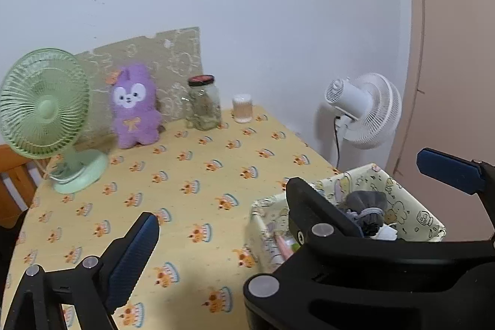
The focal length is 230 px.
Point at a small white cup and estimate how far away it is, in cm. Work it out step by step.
Location: (242, 108)
Edge pixels: (242, 94), (242, 122)
Apparent size = 122 − 94 = 28 px
Physical size ≈ 8.2 cm
Distance from the camera = focal length × physical size ÷ apparent size = 230 × 8.2 ÷ 28 = 67.4 cm
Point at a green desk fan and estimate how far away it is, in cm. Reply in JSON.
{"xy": [46, 112], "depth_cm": 29.3}
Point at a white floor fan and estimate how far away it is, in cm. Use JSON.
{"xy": [370, 110], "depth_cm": 69.1}
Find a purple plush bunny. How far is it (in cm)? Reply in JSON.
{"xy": [135, 112], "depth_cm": 53.5}
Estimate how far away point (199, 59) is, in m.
0.631
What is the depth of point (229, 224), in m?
0.347
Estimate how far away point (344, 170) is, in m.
1.160
